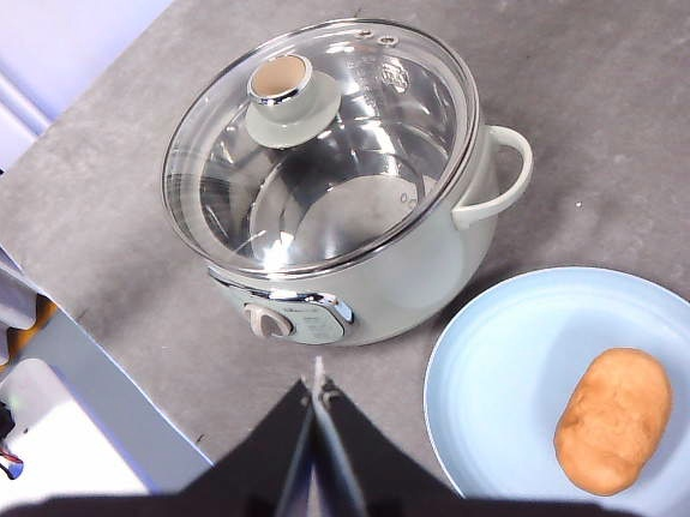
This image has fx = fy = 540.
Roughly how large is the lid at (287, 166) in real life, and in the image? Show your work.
True span ≈ 24.0 cm
Edge pixels: (179, 231), (461, 62)
Apparent span = √((461 − 179)² + (231 − 62)²) = 329 px
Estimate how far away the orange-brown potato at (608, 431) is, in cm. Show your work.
True span ≈ 9.0 cm
Edge pixels: (581, 488), (648, 353)
Apparent span = √((648 − 581)² + (488 − 353)²) = 151 px
Depth = focal length × true span ÷ apparent span = 540 × 9.0 ÷ 151 = 32.2 cm
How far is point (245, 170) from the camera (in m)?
0.49
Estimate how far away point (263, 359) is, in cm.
48.3
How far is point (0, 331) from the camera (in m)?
1.56
